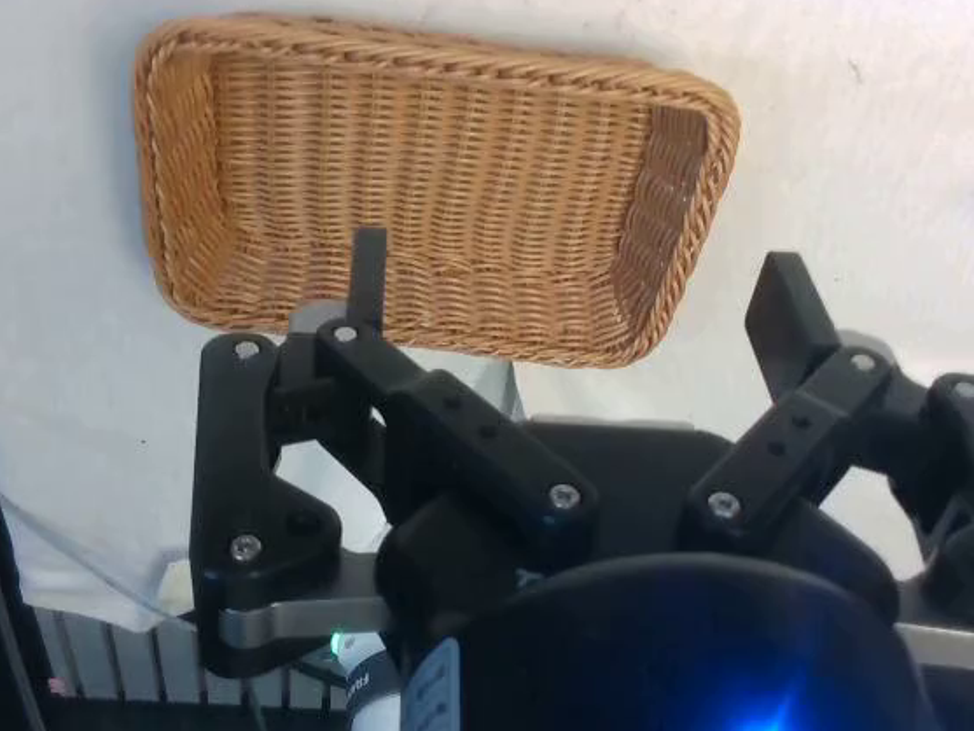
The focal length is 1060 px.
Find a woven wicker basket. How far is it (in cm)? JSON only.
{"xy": [544, 187], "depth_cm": 61.3}
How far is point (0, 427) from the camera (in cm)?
78.2
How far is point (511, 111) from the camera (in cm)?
57.9
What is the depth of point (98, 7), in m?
0.552
